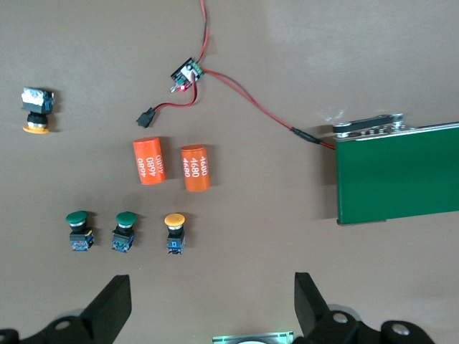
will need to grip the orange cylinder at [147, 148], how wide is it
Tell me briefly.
Somewhere near 0.045 metres.
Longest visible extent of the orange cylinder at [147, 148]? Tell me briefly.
Around 0.084 metres, longest side.
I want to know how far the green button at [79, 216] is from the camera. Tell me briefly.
Close to 0.558 metres.
